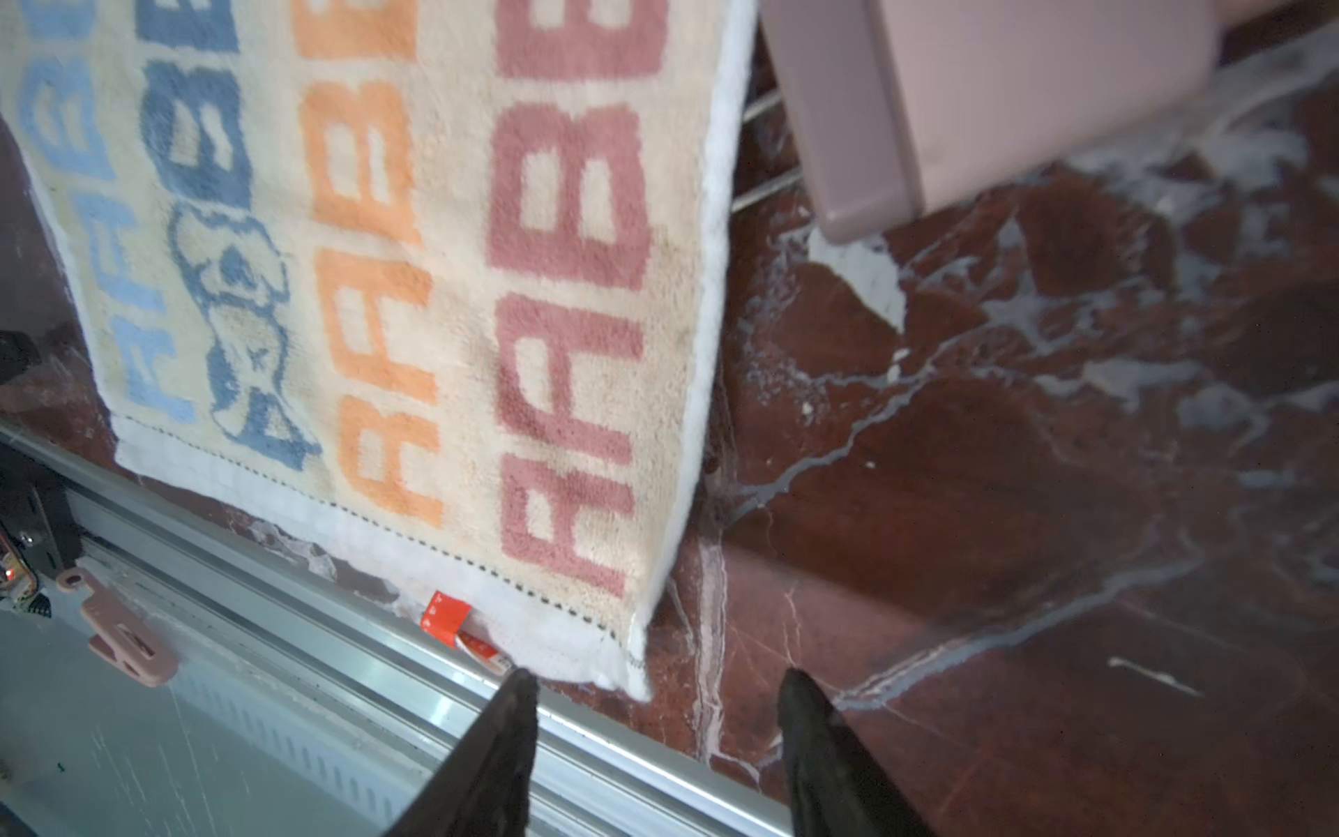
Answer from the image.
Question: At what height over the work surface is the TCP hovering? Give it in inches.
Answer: I'd estimate 1.7in.

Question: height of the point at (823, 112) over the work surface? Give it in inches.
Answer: Its height is 1.0in.

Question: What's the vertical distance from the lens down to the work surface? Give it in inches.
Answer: It's 4.4in up.

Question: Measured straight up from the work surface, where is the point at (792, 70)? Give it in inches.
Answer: It's 1.0in up.

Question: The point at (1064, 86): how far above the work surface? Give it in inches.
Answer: It's 1.1in up.

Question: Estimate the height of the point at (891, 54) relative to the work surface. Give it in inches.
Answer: Its height is 1.1in.

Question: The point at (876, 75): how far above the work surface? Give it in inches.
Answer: Its height is 1.1in.

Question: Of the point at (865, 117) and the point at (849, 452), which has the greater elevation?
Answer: It's the point at (865, 117).

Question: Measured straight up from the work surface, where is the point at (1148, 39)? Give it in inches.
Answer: Its height is 1.1in.

